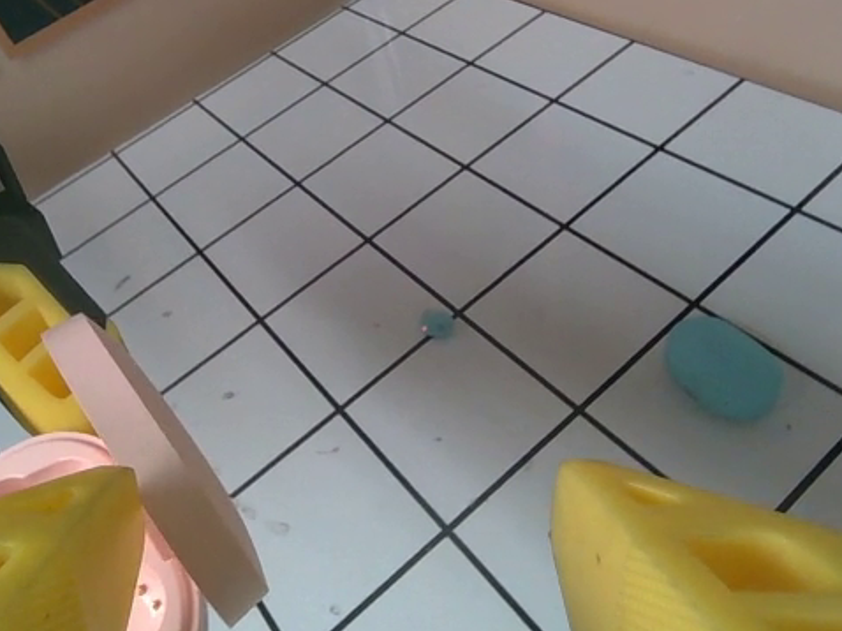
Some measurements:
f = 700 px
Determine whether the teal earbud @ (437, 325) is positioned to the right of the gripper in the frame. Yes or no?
Yes.
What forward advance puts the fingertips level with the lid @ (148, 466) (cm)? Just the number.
0.6
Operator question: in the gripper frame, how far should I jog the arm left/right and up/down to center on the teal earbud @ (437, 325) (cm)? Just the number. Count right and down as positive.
(+6.5, +17.5)
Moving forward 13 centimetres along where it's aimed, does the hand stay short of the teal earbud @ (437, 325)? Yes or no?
Yes.
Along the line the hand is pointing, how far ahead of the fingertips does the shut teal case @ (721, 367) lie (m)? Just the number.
0.226
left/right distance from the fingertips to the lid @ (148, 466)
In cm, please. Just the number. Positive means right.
-2.8
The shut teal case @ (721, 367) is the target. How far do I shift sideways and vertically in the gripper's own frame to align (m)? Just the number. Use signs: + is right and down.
(+0.200, +0.146)
